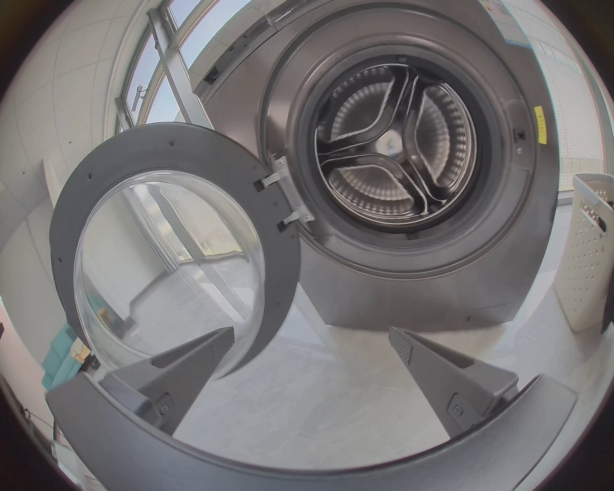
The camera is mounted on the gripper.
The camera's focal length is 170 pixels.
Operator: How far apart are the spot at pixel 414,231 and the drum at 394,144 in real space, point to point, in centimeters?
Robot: 28.8 cm
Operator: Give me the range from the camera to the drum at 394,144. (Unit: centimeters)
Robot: 39.4 cm
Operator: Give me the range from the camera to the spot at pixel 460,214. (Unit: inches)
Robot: 8.3 in
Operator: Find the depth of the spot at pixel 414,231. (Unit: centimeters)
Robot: 27.9 cm
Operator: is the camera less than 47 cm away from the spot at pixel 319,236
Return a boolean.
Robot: true
